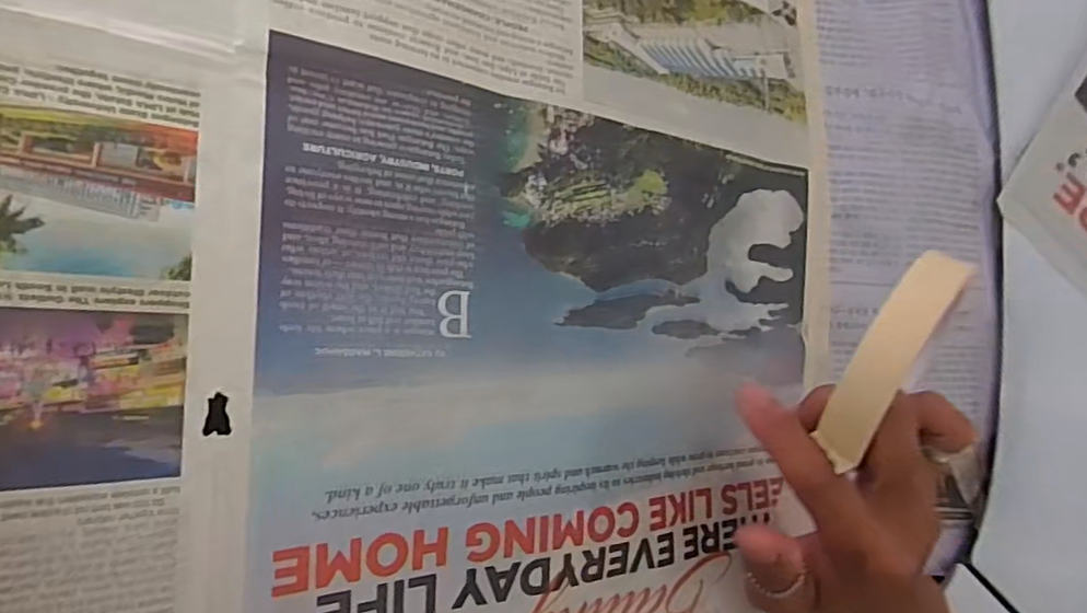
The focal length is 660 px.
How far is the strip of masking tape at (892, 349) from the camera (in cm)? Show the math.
Edges: (948, 254), (828, 459)
Physical size ≈ 8.9 cm
Size in the image = sqrt((948 - 828)^2 + (459 - 254)^2) = 238 px
Distance = focal length * physical size / size in the image = 660 * 8.9 / 238 = 24.7 cm
